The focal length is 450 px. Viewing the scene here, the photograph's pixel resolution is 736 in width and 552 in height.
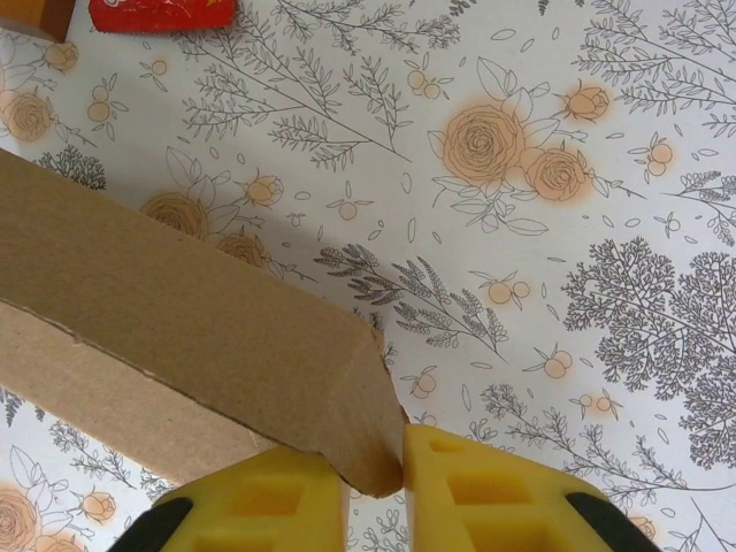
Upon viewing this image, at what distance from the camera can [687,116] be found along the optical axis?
22.4cm

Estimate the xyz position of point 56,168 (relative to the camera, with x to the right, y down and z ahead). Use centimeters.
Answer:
(-17.8, -6.0, 25.1)

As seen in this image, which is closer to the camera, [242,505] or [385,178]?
[242,505]

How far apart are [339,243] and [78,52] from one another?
0.602 ft

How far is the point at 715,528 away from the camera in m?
0.22

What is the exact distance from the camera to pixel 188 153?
0.802 ft

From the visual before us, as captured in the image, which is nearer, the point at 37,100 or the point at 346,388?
the point at 346,388

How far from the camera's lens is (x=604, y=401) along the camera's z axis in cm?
22.8

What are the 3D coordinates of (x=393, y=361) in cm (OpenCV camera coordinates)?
(1.2, 4.5, 23.6)

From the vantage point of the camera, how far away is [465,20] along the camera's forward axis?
0.23 meters

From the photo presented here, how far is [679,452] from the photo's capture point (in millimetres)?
225

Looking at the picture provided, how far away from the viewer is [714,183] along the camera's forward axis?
0.731 feet

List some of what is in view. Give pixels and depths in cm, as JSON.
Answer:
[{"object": "box", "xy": [174, 311], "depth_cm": 8.7}]

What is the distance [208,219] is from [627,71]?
0.759ft

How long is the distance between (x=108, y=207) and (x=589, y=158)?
217 mm

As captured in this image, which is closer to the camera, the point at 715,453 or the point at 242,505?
the point at 242,505

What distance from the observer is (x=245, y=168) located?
24.2cm

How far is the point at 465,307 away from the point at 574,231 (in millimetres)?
68
